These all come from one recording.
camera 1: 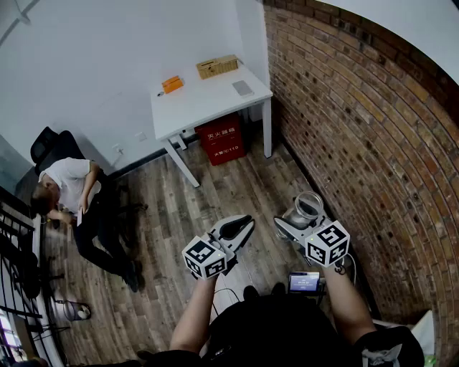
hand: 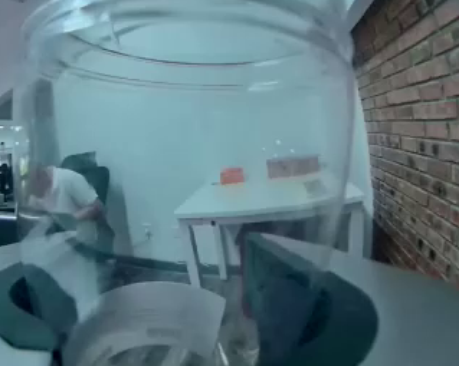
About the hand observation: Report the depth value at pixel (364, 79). 960 millimetres
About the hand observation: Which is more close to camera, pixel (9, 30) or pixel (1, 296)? Pixel (1, 296)
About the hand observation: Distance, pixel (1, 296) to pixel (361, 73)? 1309 millimetres
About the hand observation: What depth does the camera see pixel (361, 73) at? 968 millimetres
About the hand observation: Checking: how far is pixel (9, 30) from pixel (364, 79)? 3904 millimetres
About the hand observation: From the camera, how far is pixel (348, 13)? 617 millimetres
